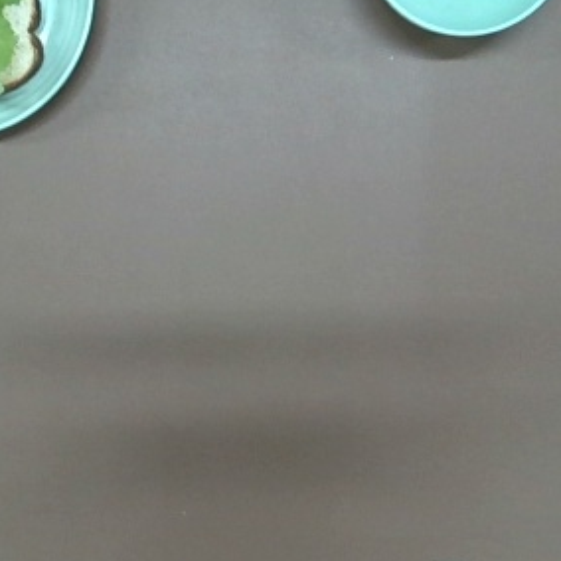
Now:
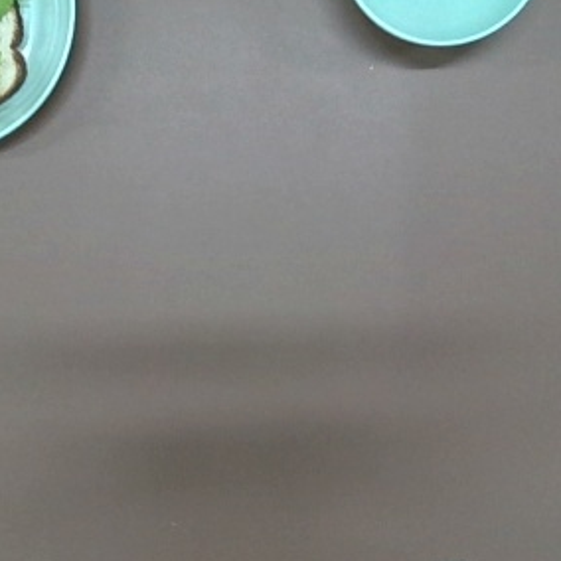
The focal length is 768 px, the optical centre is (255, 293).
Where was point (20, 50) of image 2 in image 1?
[38, 34]
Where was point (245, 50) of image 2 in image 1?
[265, 38]
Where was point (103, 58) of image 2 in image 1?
[121, 43]
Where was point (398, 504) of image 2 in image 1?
[409, 498]
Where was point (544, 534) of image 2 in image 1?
[555, 530]
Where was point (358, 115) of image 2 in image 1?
[377, 105]
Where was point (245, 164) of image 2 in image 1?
[263, 153]
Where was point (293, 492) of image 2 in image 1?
[304, 484]
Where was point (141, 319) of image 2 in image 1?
[154, 307]
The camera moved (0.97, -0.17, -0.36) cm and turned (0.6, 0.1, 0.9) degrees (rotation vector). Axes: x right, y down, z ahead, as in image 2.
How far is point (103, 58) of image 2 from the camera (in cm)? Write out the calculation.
In image 1: (121, 43)
Lens distortion: small
Without the rotation = (121, 43) rotated by (-0.6, -0.1, -0.9) degrees = (116, 54)
Parallax in x = 116 - 103 = 13 px
Pixels from centre = 116 - 255 = -139 px
Depth = (focal length × move right - pixels from centre × move ahead) / parallax = (768 × 0.97 - (-139) × (-0.36)) / 13 = (744.96 - 50.04) / 13 = 694.92 / 13 = 53.5 cm
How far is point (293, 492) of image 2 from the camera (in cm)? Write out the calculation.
In image 1: (304, 484)
Lens distortion: small
Without the rotation = (304, 484) rotated by (-0.6, -0.1, -0.9) degrees = (306, 492)
Parallax in x = 306 - 293 = 13 px
Pixels from centre = 306 - 255 = 51 px
Depth = (focal length × move right - pixels from centre × move ahead) / parallax = (768 × 0.97 - 51 × (-0.36)) / 13 = (744.96 - (-18.36)) / 13 = 763.32 / 13 = 58.7 cm
